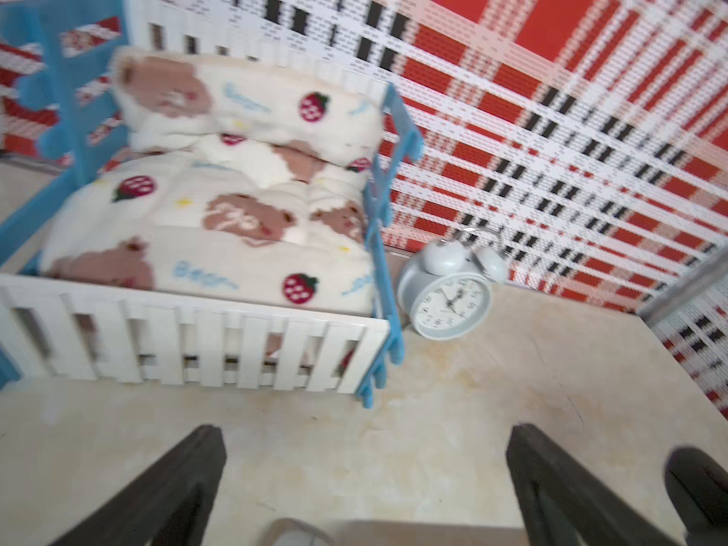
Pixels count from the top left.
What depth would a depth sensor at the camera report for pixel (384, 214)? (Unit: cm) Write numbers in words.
thirty-two centimetres

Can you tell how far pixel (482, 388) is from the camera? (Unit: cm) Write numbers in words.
thirty-nine centimetres

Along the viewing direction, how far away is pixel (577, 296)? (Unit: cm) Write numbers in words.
sixty-seven centimetres

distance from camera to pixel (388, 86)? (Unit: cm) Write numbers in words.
thirty-seven centimetres

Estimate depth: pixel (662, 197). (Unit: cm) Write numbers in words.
fifty-three centimetres

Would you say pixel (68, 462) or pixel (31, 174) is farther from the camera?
pixel (31, 174)

